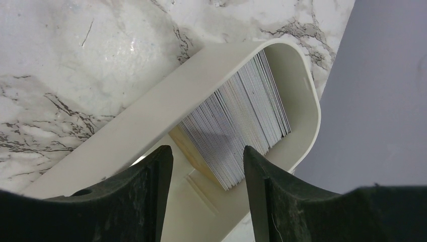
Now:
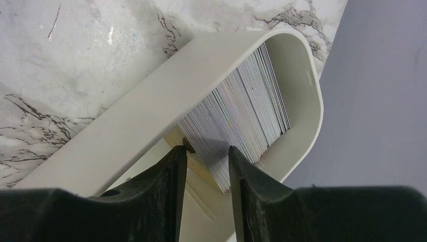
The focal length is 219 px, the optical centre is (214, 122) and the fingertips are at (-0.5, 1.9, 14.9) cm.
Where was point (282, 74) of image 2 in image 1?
[282, 81]
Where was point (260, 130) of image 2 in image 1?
[261, 132]
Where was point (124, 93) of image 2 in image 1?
[142, 95]
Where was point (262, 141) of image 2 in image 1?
[263, 143]
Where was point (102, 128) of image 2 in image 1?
[118, 126]
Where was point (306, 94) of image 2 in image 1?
[304, 99]
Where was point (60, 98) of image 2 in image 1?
[87, 98]
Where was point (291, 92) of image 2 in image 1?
[291, 97]
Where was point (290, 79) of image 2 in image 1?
[290, 84]
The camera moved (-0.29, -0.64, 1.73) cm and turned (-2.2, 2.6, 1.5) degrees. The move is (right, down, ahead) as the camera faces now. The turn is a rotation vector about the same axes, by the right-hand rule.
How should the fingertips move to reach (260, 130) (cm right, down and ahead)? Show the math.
In image 1: (261, 132)
Lens distortion: small
Without the rotation = (261, 132) rotated by (2.2, -2.6, -1.5) degrees = (251, 122)
Disparity in x = 251 − 260 = -9 px, too small to triangulate
Estimated depth ≈ 16.7 cm
Right of the camera = (x − centre x) × depth ÷ focal length = (260 − 214) × 16.7 ÷ 219 = 3.5 cm
Down from the camera = (y − centre y) × depth ÷ focal length = (130 − 122) × 16.7 ÷ 219 = 0.6 cm
Offset = (right, down, depth) − fingertips = (3.5, 0.6, 16.7) − (-0.5, 1.9, 14.9) = (4.0, -1.3, 1.8) cm
If I closed now, would that point be between the fingertips? no
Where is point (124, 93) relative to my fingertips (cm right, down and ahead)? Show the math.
In image 1: (142, 95)
Lens distortion: small
Without the rotation = (142, 95) rotated by (2.2, -2.6, -1.5) degrees = (130, 88)
Disparity in x = 130 − 124 = 6 px, too small to triangulate
Estimated depth ≈ 15.7 cm
Right of the camera = (x − centre x) × depth ÷ focal length = (124 − 214) × 15.7 ÷ 219 = -6.5 cm
Down from the camera = (y − centre y) × depth ÷ focal length = (93 − 122) × 15.7 ÷ 219 = -2.1 cm
Offset = (right, down, depth) − fingertips = (-6.5, -2.1, 15.7) − (-0.5, 1.9, 14.9) = (-6.0, -4.0, 0.8) cm
If I closed now, would that point be between the fingertips? no
